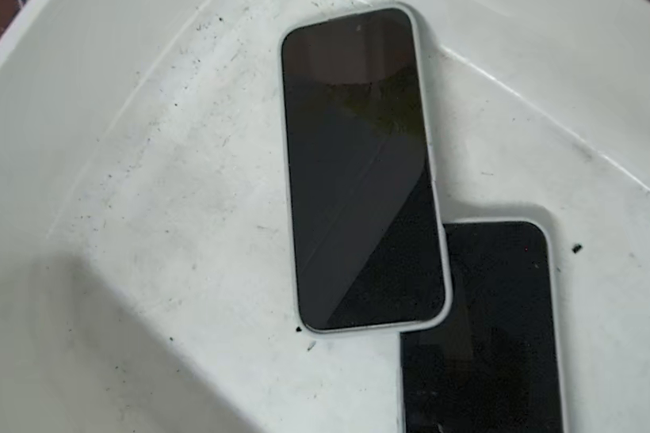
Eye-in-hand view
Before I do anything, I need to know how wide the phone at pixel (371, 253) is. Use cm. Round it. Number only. 7
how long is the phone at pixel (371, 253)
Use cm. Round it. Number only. 14
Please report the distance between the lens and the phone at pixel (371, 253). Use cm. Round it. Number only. 25
